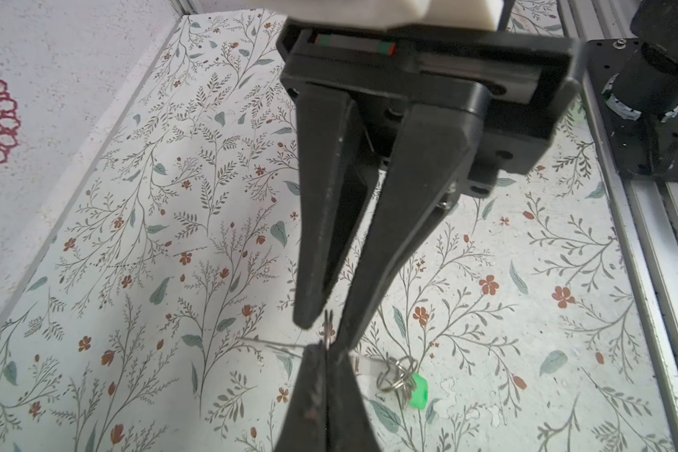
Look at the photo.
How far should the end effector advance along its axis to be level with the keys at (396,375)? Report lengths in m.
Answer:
0.116 m
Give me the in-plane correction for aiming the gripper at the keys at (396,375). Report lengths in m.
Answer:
0.069 m to the right, 0.187 m down
